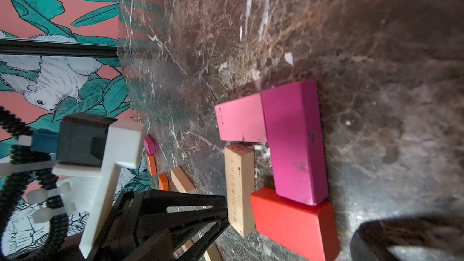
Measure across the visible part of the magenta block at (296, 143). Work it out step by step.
Physical size ≈ 3.0 cm
Opposite edges: (270, 147), (322, 141)
Apparent size = √((322 - 270)² + (147 - 141)²) = 52 px
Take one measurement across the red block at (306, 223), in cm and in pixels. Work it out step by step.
Physical size ≈ 6.2 cm
Opposite edges: (251, 195), (338, 240)
Apparent size = √((338 - 251)² + (240 - 195)²) = 98 px
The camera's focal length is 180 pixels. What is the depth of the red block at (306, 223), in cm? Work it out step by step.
Distance from the camera = focal length × physical size / apparent size = 180 × 6.2 / 98 = 11.4 cm
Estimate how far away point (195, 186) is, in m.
0.287
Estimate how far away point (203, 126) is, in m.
0.219
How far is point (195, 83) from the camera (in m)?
0.214
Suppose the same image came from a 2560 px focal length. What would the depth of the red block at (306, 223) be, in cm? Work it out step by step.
Distance from the camera = focal length × physical size / apparent size = 2560 × 6.2 / 98 = 162.0 cm
